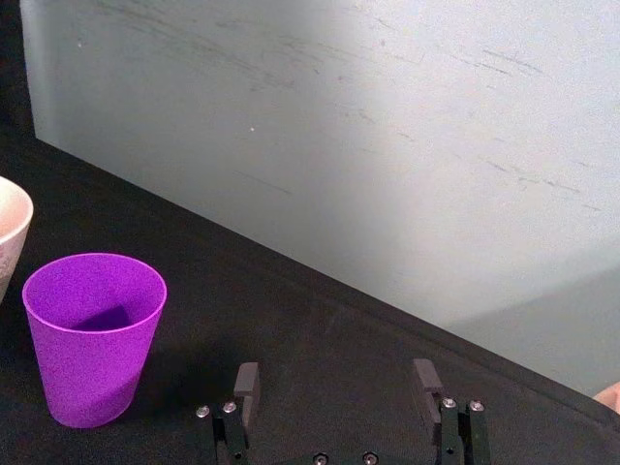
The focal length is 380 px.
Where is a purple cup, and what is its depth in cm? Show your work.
Location: (93, 304)
Opposite edges: (85, 254), (121, 412)
Size in pixels = √((121 − 85)² + (412 − 254)²) = 162 px
Real size ≈ 9.4 cm
Depth = focal length × real size / size in pixels = 380 × 9.4 / 162 = 22.0 cm
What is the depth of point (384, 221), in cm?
69.8
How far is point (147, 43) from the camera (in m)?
0.719
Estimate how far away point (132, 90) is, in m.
0.764
